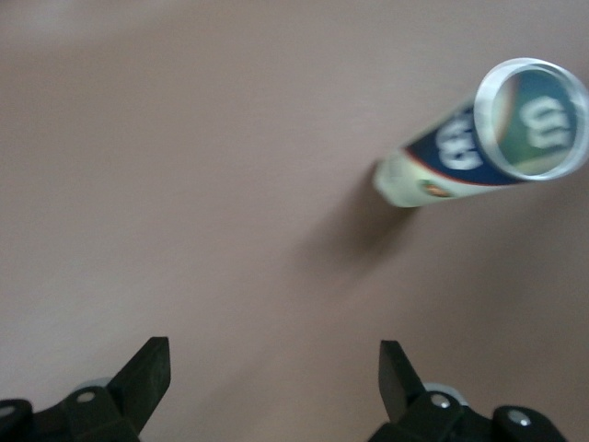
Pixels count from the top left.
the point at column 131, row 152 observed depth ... 39.0 centimetres
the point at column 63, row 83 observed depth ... 38.6 centimetres
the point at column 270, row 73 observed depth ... 41.2 centimetres
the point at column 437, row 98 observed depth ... 43.3 centimetres
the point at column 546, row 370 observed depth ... 43.0 centimetres
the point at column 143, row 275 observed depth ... 38.6 centimetres
